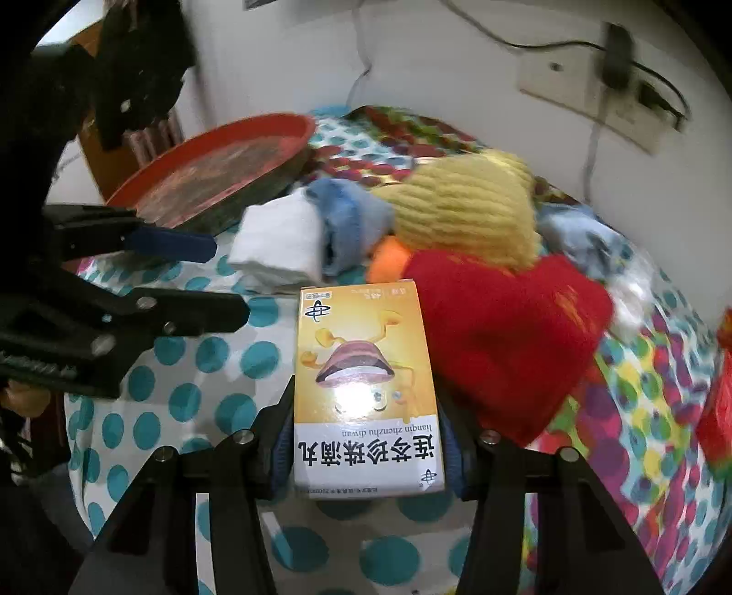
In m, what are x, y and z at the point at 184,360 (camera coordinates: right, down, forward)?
(-0.112, 0.031, 0.147)

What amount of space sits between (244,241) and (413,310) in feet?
0.372

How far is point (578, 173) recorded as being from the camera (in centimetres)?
22.2

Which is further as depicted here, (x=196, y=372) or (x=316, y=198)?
(x=316, y=198)

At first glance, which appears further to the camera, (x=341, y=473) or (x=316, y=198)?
(x=316, y=198)

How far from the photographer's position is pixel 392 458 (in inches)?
3.20

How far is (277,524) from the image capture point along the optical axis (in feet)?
0.308

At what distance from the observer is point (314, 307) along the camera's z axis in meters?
0.115

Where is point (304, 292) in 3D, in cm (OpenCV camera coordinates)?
(-2.6, -0.8, 12.0)

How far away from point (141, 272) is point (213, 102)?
51.33 inches

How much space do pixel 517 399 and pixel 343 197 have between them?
0.150 meters

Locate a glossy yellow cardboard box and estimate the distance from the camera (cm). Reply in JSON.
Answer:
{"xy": [366, 389], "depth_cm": 9.4}

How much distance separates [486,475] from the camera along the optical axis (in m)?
0.064

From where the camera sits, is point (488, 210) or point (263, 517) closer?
point (263, 517)

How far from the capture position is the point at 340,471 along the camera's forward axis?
8.0cm

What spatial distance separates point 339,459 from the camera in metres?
0.082

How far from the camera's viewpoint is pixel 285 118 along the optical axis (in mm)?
333
